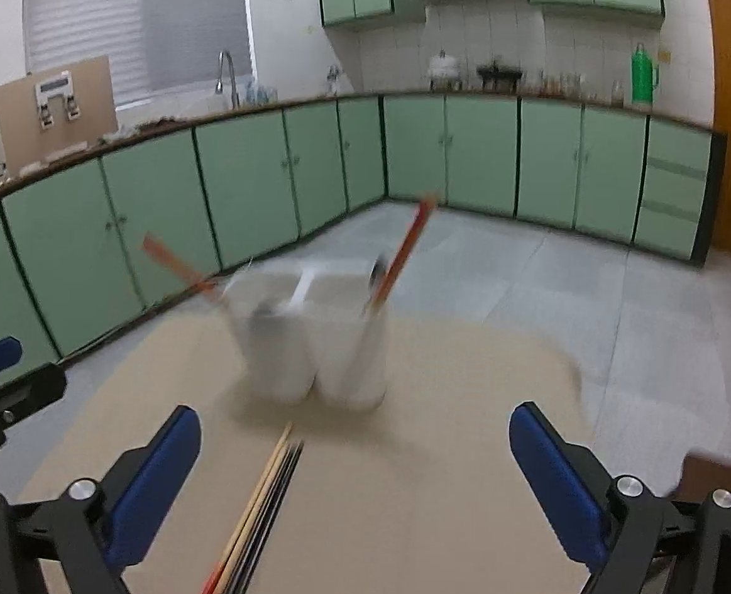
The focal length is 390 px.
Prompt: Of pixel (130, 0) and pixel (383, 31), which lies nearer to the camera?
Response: pixel (130, 0)

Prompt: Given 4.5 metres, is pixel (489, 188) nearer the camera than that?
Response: yes

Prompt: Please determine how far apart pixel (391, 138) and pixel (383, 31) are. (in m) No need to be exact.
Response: 1.1 metres

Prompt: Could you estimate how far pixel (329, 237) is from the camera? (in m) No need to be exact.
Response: 2.2 metres

